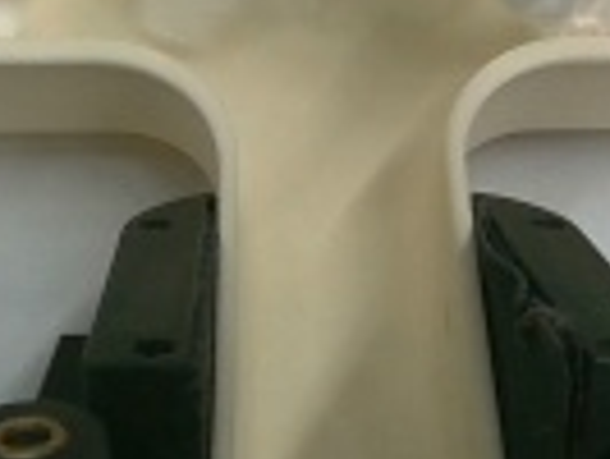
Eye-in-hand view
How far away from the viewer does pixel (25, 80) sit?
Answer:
Approx. 3.8 inches.
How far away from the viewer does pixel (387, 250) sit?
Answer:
Approx. 4.1 inches.
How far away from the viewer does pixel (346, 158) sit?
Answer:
Approx. 4.4 inches.
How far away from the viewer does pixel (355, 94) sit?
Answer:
Approx. 4.7 inches.
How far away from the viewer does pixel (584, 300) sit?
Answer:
Approx. 3.1 inches.
